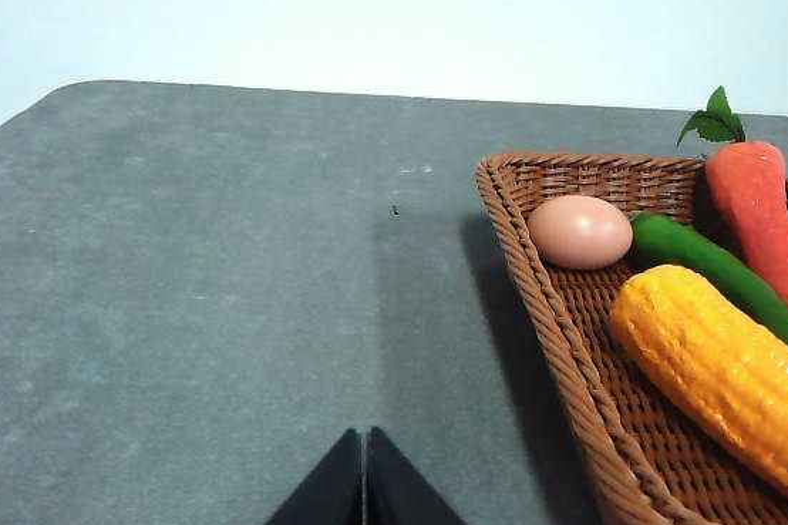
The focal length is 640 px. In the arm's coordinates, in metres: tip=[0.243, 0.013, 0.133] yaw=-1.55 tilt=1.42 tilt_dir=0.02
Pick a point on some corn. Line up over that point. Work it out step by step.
Corn: pixel (726, 372)
Going straight down, the gripper lands: below the image
Error right in the image ≈ 0.144 m
Error up in the image ≈ 0.116 m
Image right, in the arm's axes = (cos(yaw), sin(yaw)) = (cos(-1.55), sin(-1.55)) = (0.021, -1.000)
Image up, in the arm's axes = (-sin(yaw), cos(yaw)) = (1.000, 0.021)
Move = error right × image right + error up × image up = 0.144 × (0.021, -1.000) + 0.116 × (1.000, 0.021) = (0.119, -0.142) m
Target = tip + move = (0.243, 0.013) + (0.119, -0.142) = (0.362, -0.129) m
Length of the move = √(0.119² + (-0.142)²) = 0.185 m
Lined up already (within 0.02 m)? 0.185 ≥ 0.02, so no
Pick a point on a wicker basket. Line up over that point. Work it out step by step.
Wicker basket: pixel (569, 374)
Going straight down, the gripper lands: below the image
Error right in the image ≈ 0.074 m
Error up in the image ≈ 0.093 m
Image right, in the arm's axes = (cos(yaw), sin(yaw)) = (cos(-1.55), sin(-1.55)) = (0.021, -1.000)
Image up, in the arm's axes = (-sin(yaw), cos(yaw)) = (1.000, 0.021)
Move = error right × image right + error up × image up = 0.074 × (0.021, -1.000) + 0.093 × (1.000, 0.021) = (0.095, -0.072) m
Target = tip + move = (0.243, 0.013) + (0.095, -0.072) = (0.338, -0.059) m
Length of the move = √(0.095² + (-0.072)²) = 0.119 m
Lined up already (within 0.02 m)? 0.119 ≥ 0.02, so no
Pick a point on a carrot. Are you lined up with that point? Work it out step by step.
Carrot: pixel (758, 211)
Going straight down, the gripper lands: below the image
Error right in the image ≈ 0.221 m
Error up in the image ≈ 0.247 m
Image right, in the arm's axes = (cos(yaw), sin(yaw)) = (cos(-1.55), sin(-1.55)) = (0.021, -1.000)
Image up, in the arm's axes = (-sin(yaw), cos(yaw)) = (1.000, 0.021)
Move = error right × image right + error up × image up = 0.221 × (0.021, -1.000) + 0.247 × (1.000, 0.021) = (0.252, -0.216) m
Target = tip + move = (0.243, 0.013) + (0.252, -0.216) = (0.495, -0.203) m
Length of the move = √(0.252² + (-0.216)²) = 0.332 m
Lined up (within 0.02 m)? 0.332 ≥ 0.02, so no
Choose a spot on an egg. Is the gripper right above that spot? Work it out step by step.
Egg: pixel (581, 232)
Going straight down, the gripper lands: below the image
Error right in the image ≈ 0.126 m
Error up in the image ≈ 0.251 m
Image right, in the arm's axes = (cos(yaw), sin(yaw)) = (cos(-1.55), sin(-1.55)) = (0.021, -1.000)
Image up, in the arm's axes = (-sin(yaw), cos(yaw)) = (1.000, 0.021)
Move = error right × image right + error up × image up = 0.126 × (0.021, -1.000) + 0.251 × (1.000, 0.021) = (0.254, -0.121) m
Target = tip + move = (0.243, 0.013) + (0.254, -0.121) = (0.497, -0.108) m
Length of the move = √(0.254² + (-0.121)²) = 0.281 m
Lined up (within 0.02 m)? 0.281 ≥ 0.02, so no
